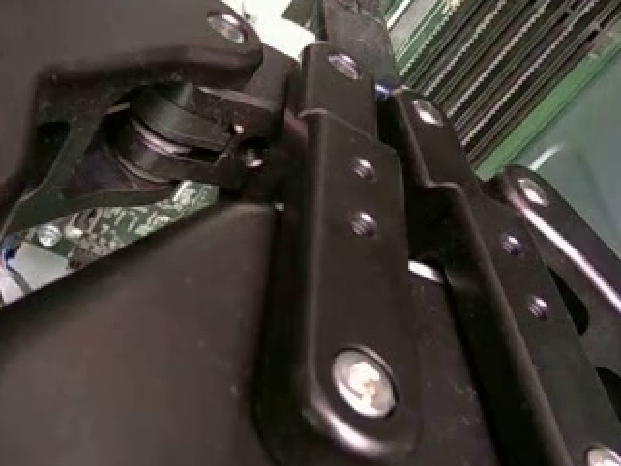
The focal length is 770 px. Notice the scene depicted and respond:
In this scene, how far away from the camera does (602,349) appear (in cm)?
11.4

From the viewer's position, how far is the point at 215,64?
0.365 ft

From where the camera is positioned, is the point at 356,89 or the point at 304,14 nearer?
the point at 356,89

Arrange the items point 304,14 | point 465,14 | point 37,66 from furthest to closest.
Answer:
point 465,14 > point 304,14 > point 37,66

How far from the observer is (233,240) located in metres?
0.09

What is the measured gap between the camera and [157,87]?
0.360 ft

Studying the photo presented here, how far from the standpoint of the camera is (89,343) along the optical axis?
0.07 meters

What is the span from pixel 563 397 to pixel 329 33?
86mm

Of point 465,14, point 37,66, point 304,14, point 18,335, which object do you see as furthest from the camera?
point 465,14

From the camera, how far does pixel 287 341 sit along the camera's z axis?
0.07m

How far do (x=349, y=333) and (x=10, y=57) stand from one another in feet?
0.16

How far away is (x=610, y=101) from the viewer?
210 mm

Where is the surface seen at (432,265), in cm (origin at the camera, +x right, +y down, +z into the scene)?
(1.6, 0.4, 10.6)

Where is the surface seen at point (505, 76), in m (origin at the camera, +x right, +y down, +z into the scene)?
(0.055, -0.044, 0.214)

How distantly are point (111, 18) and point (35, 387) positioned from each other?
0.06 m

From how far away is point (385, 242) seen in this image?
0.298ft

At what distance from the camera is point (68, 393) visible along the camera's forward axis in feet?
0.20

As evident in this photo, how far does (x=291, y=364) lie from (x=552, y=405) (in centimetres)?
2.9

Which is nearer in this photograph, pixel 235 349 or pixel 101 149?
pixel 235 349

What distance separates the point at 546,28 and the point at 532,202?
96 millimetres

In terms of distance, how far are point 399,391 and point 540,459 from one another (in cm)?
1.6

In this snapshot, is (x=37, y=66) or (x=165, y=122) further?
(x=165, y=122)

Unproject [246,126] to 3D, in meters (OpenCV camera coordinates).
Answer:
(-0.010, -0.017, 0.120)
